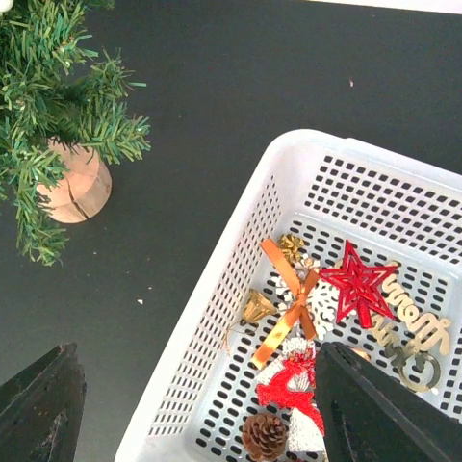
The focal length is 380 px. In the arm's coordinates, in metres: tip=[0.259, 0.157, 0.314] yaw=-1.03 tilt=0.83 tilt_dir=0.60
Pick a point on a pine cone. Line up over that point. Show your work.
Pine cone: pixel (264, 435)
Spot straight below the gripper: (217, 376)
Gap right in the image: about 0.040 m
Gap up in the image: about -0.048 m
Image right, in the arm's axes = (cos(yaw), sin(yaw)) = (cos(-1.03), sin(-1.03)) = (0.515, -0.857)
Image up, in the arm's axes = (-sin(yaw), cos(yaw)) = (0.857, 0.515)
Move = gap right * image right + gap up * image up = 0.040 * (0.515, -0.857) + (-0.048) * (0.857, 0.515) = (-0.021, -0.059) m
Goal = tip + move = (0.259, 0.157) + (-0.021, -0.059) = (0.238, 0.098) m
Distance to move = sqrt((-0.021)^2 + (-0.059)^2) = 0.063 m
Lined up before the move (within 0.02 m)? 0.063 >= 0.02, so no
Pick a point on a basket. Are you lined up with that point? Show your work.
Basket: pixel (323, 188)
Spot straight below the gripper: (217, 376)
Gap right in the image: about 0.113 m
Gap up in the image: about 0.179 m
Image right, in the arm's axes = (cos(yaw), sin(yaw)) = (cos(-1.03), sin(-1.03)) = (0.515, -0.857)
Image up, in the arm's axes = (-sin(yaw), cos(yaw)) = (0.857, 0.515)
Move = gap right * image right + gap up * image up = 0.113 * (0.515, -0.857) + 0.179 * (0.857, 0.515) = (0.212, -0.005) m
Goal = tip + move = (0.259, 0.157) + (0.212, -0.005) = (0.471, 0.152) m
Distance to move = sqrt(0.212^2 + (-0.005)^2) = 0.212 m
Lined up (within 0.02 m)? 0.212 >= 0.02, so no
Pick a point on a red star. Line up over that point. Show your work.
Red star: pixel (358, 281)
Spot straight below the gripper: (217, 376)
Gap right in the image: about 0.146 m
Gap up in the image: about 0.090 m
Image right, in the arm's axes = (cos(yaw), sin(yaw)) = (cos(-1.03), sin(-1.03)) = (0.515, -0.857)
Image up, in the arm's axes = (-sin(yaw), cos(yaw)) = (0.857, 0.515)
Move = gap right * image right + gap up * image up = 0.146 * (0.515, -0.857) + 0.090 * (0.857, 0.515) = (0.152, -0.079) m
Goal = tip + move = (0.259, 0.157) + (0.152, -0.079) = (0.411, 0.078) m
Distance to move = sqrt(0.152^2 + (-0.079)^2) = 0.171 m
Lined up before the move (within 0.02 m)? 0.171 >= 0.02, so no
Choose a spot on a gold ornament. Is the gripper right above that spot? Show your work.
Gold ornament: pixel (290, 243)
Spot straight below the gripper: (217, 376)
Gap right in the image: about 0.083 m
Gap up in the image: about 0.137 m
Image right, in the arm's axes = (cos(yaw), sin(yaw)) = (cos(-1.03), sin(-1.03)) = (0.515, -0.857)
Image up, in the arm's axes = (-sin(yaw), cos(yaw)) = (0.857, 0.515)
Move = gap right * image right + gap up * image up = 0.083 * (0.515, -0.857) + 0.137 * (0.857, 0.515) = (0.160, -0.001) m
Goal = tip + move = (0.259, 0.157) + (0.160, -0.001) = (0.419, 0.156) m
Distance to move = sqrt(0.160^2 + (-0.001)^2) = 0.160 m
Lined up (within 0.02 m)? 0.160 >= 0.02, so no
